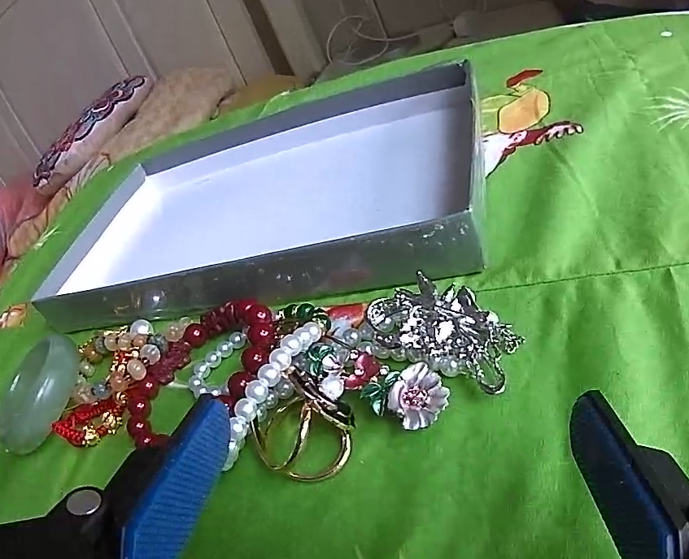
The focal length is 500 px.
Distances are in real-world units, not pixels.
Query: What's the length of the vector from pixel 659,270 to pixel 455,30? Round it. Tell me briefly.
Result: Estimated: 85cm.
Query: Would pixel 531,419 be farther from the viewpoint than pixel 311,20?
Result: No.
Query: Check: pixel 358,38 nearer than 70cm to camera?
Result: No.
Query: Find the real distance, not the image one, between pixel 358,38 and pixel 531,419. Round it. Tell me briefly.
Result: I get 103cm.
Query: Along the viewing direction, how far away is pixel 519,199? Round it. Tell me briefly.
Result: About 23cm from the camera.
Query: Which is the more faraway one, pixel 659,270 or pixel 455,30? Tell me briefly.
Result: Pixel 455,30 is more distant.
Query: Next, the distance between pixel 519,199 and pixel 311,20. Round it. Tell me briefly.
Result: It comes to 100cm.
